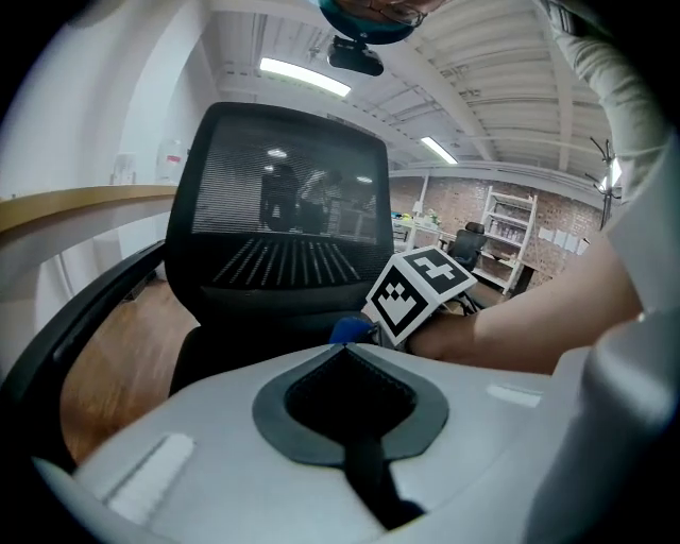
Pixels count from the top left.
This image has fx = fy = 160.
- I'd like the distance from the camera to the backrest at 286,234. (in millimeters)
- It's about 321 millimeters away.
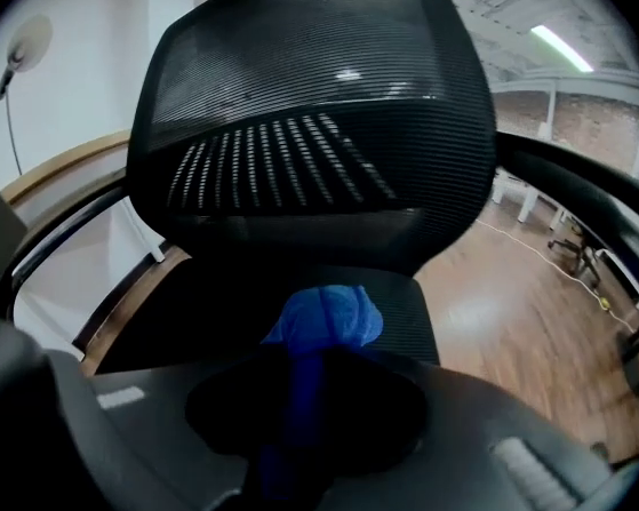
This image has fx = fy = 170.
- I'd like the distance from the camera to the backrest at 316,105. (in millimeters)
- It's about 141 millimeters away.
